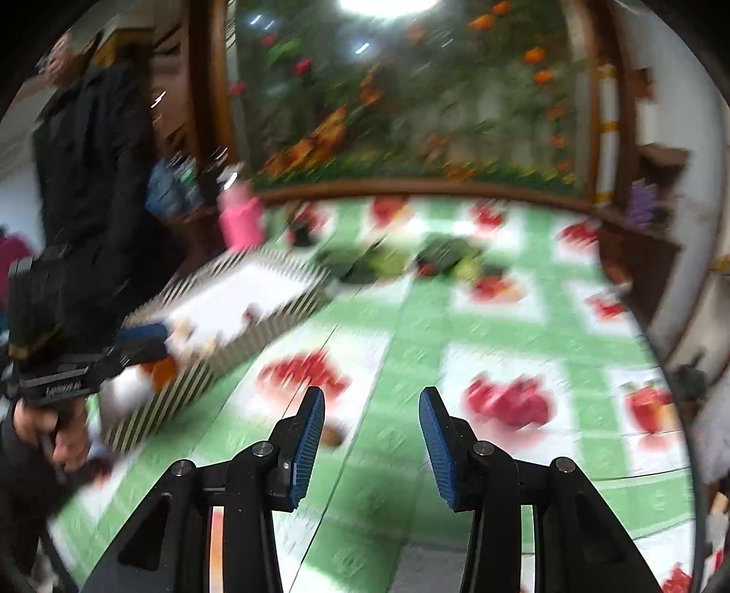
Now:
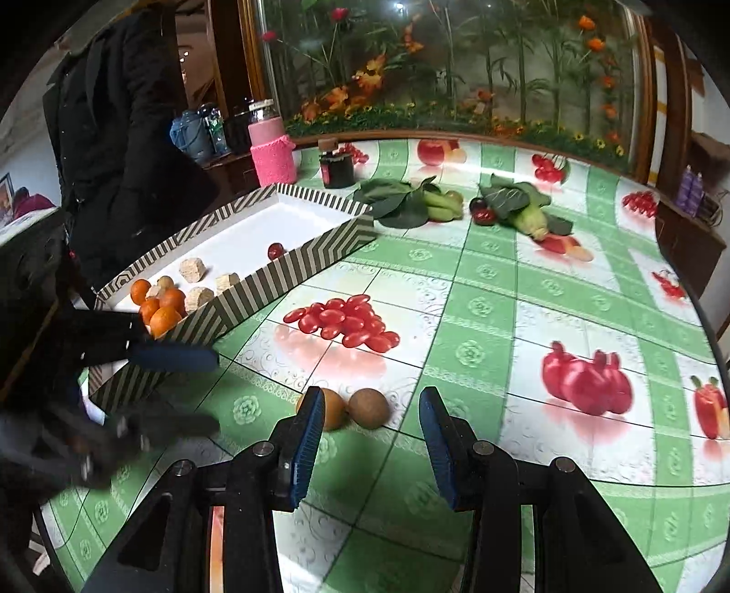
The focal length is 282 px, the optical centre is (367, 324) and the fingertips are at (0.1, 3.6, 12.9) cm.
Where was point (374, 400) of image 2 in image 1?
[330, 428]
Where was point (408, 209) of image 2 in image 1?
[359, 271]
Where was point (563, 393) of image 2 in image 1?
[484, 414]
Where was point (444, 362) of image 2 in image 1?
[385, 397]
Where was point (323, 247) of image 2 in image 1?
[289, 311]
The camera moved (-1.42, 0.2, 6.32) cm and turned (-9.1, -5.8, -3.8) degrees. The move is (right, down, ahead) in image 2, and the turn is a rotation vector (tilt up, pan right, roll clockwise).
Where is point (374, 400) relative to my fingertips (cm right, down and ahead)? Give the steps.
In image 1: (330, 428)
Lens distortion: too large to triangulate
Estimated depth ≈ 14.8 cm
Right of the camera = (x - centre x) · depth / focal length = (374 - 367) · 14.8 / 282 = 0.4 cm
Down from the camera = (y - centre y) · depth / focal length = (400 - 324) · 14.8 / 282 = 4.0 cm
From the fingertips = (right, down, depth) - fingertips = (0.4, 4.0, 14.8) - (0.1, 3.6, 12.9) = (0.3, 0.4, 1.9) cm
Between the fingers? no
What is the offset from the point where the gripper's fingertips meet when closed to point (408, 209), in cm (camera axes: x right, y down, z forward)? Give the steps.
In image 1: (359, 271)
Lens distortion: too large to triangulate
Estimated depth ≈ 31.4 cm
Right of the camera ≈ 4.9 cm
Down from the camera ≈ -13.7 cm
From the fingertips = (right, down, depth) - fingertips = (4.9, -13.7, 31.4) - (0.1, 3.6, 12.9) = (4.8, -17.3, 18.5) cm
Between the fingers? no
